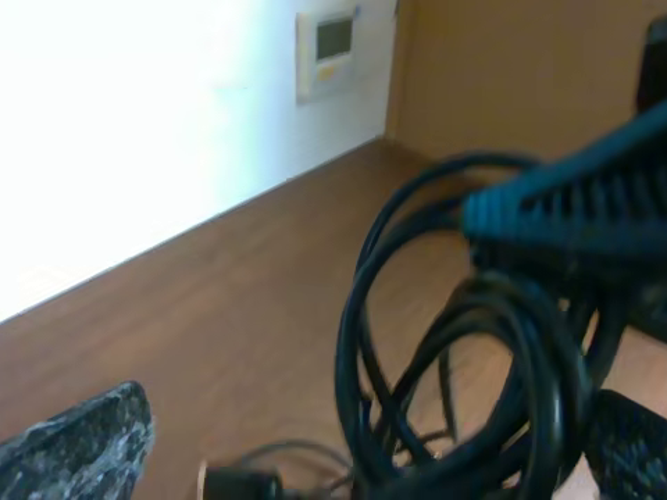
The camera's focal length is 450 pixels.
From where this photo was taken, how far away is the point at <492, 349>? around 51.7 centimetres
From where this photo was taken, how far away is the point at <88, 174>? around 53.1 centimetres
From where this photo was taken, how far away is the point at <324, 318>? around 55.2 centimetres
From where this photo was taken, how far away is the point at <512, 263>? around 11.1 centimetres
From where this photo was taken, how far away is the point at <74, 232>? around 55.3 centimetres
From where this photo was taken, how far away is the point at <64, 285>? around 57.4 centimetres
